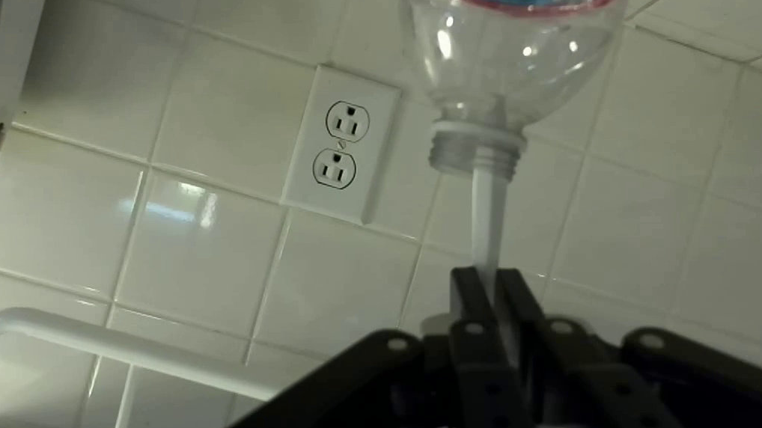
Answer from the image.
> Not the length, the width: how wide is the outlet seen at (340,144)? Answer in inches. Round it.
3in
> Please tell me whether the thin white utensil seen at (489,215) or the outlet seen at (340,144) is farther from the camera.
the outlet
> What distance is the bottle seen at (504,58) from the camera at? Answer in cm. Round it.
15cm
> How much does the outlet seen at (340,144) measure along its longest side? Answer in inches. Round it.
4in
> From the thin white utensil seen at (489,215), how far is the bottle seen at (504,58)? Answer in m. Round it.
0.05m
